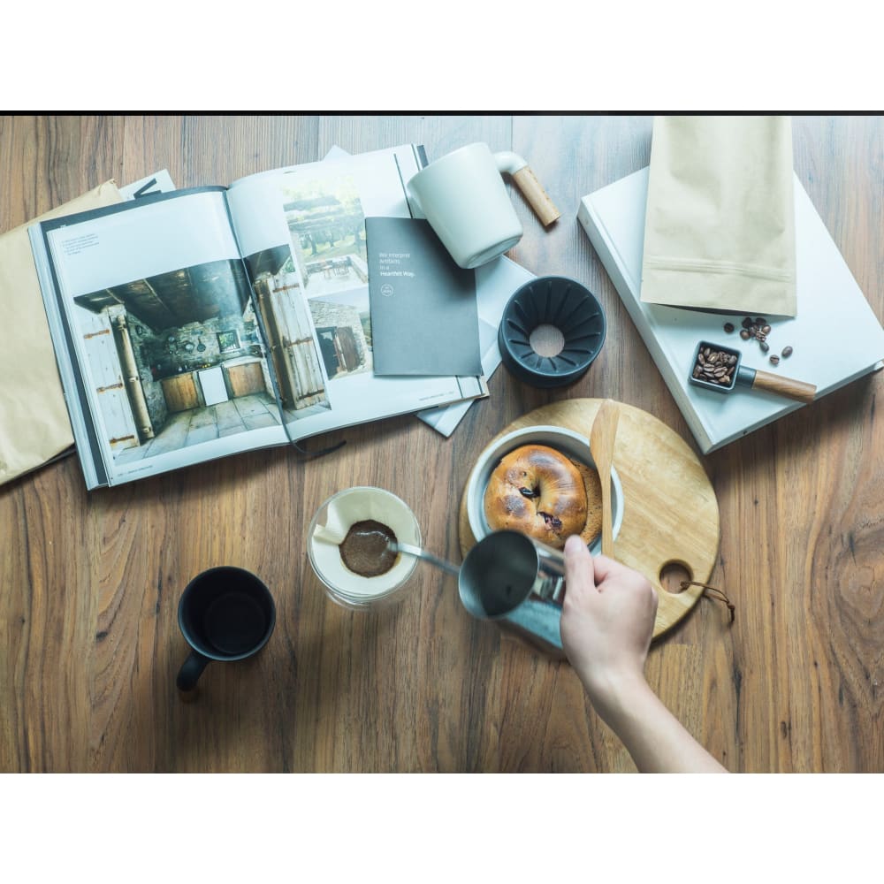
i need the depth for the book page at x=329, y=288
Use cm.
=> 106.9 cm
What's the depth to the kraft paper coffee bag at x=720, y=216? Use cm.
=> 103.5 cm
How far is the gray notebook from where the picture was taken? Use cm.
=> 107.1 cm
